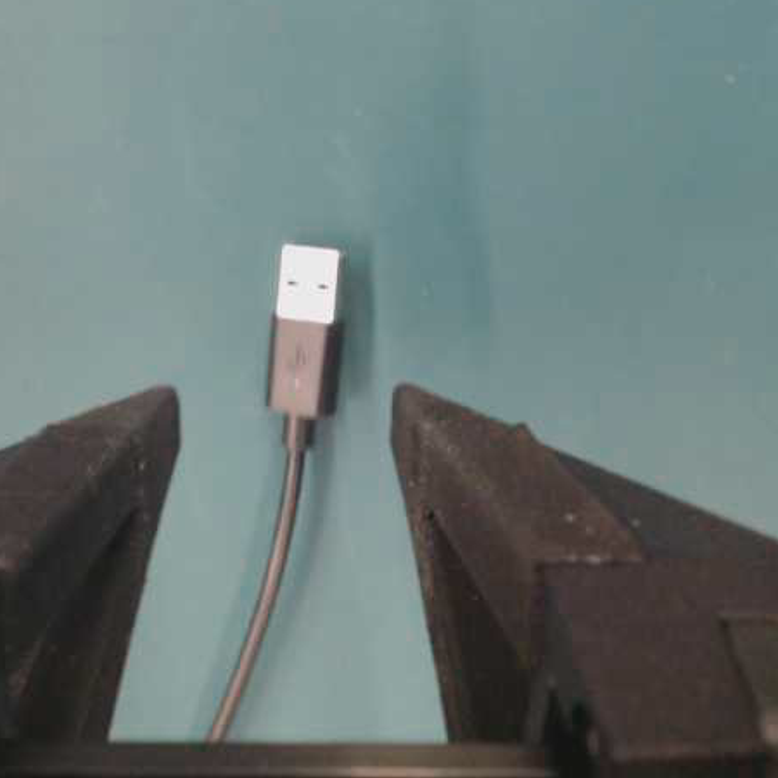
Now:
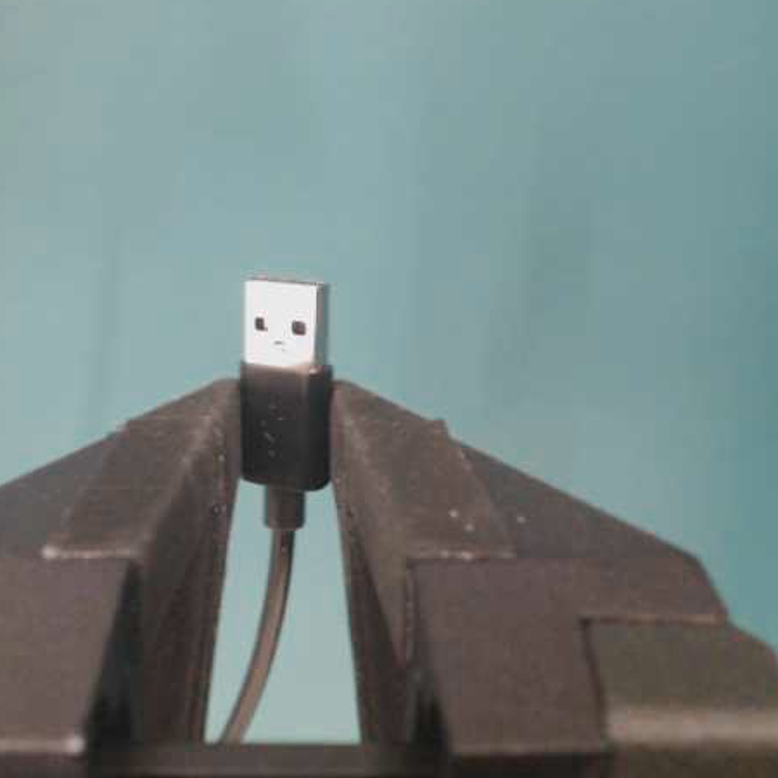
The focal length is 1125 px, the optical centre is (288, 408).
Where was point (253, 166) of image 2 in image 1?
[346, 78]
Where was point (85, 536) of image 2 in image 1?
on the gripper
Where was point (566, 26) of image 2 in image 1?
out of view
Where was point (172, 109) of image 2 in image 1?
[243, 29]
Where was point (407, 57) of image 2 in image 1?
out of view
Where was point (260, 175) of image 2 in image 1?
[356, 86]
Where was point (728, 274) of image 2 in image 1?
out of view
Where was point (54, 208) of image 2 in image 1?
[131, 167]
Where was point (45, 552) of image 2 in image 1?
on the gripper
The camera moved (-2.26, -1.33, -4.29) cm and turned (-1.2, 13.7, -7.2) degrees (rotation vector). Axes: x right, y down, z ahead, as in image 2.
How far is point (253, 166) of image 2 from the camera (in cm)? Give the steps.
In image 1: (346, 78)
Lens distortion: small
Without the rotation = (346, 78) rotated by (1.2, -13.7, 7.2) degrees = (118, 41)
Disparity in x = 118 - 253 = -135 px
Pixels from centre = 118 - 288 = -170 px
Depth = (focal length * move right - pixels from centre * move ahead) / disparity = (1125 * (-2.26) - (-170) * (-4.29)) / (-135) = (-2542.5 - 729.3) / (-135) = -3271.8 / (-135) = 24.2 cm
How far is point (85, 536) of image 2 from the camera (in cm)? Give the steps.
In image 1: it moves with the camera, so can't triangulate
Depth by eye: about 8.9 cm
